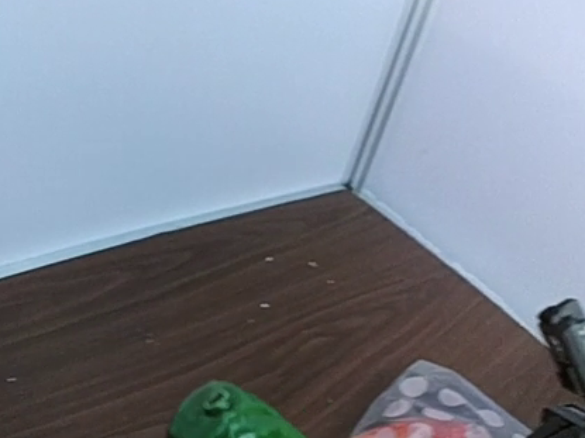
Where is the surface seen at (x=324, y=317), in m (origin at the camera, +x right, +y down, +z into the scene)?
(0.038, 0.113, 0.536)

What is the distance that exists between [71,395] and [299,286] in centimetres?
29.8

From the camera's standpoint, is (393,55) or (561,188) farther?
(393,55)

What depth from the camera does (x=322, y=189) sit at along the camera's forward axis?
81.6 cm

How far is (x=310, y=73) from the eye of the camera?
66.0 cm

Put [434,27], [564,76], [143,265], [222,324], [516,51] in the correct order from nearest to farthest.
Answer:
[222,324] → [143,265] → [564,76] → [516,51] → [434,27]

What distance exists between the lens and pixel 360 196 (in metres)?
0.815

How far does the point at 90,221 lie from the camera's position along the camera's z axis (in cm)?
53.0

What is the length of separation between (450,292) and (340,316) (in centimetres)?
20.1

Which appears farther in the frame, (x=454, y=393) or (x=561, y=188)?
(x=561, y=188)

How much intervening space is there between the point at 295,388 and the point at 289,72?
41.1cm

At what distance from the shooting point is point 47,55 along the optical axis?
0.393 meters

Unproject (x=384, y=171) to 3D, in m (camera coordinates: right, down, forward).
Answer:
(0.164, -0.087, 0.842)

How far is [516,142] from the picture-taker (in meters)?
0.657

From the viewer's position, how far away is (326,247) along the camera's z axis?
659 millimetres

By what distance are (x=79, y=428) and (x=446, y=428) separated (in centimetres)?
29.8

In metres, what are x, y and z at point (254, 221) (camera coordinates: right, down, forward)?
(-0.053, 0.004, 0.661)

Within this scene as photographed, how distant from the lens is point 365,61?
727 millimetres

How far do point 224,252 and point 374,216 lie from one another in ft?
0.960

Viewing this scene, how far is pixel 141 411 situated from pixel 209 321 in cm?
13.3

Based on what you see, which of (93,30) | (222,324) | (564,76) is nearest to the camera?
(93,30)

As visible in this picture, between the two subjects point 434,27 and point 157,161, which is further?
point 434,27

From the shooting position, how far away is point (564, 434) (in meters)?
0.232
